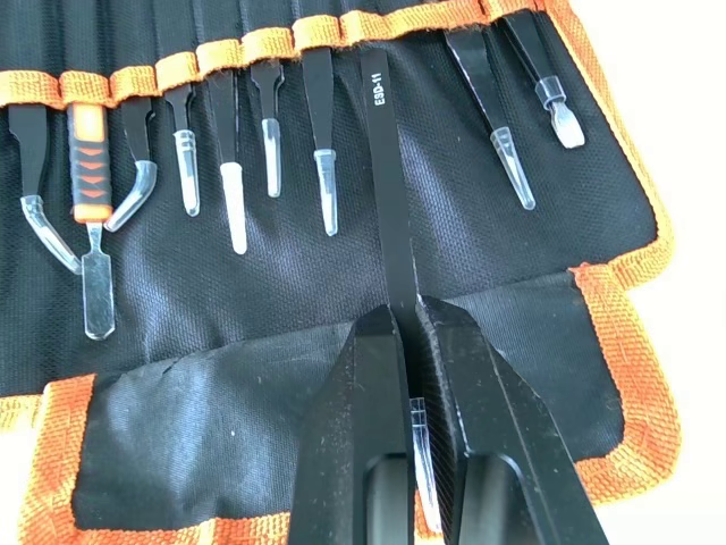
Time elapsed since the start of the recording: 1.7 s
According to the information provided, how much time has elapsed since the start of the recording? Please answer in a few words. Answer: 1.7 seconds
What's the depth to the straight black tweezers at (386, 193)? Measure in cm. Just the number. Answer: 10.9
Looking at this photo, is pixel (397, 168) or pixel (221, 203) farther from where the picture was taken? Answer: pixel (221, 203)
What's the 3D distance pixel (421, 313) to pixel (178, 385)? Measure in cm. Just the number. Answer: 6.7
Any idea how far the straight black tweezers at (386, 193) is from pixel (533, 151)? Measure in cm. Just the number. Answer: 5.3
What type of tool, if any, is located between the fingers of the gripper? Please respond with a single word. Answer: Tweezers
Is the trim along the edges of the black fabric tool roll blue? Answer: No, the trim is orange.
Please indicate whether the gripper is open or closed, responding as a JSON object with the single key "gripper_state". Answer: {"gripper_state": "closed"}
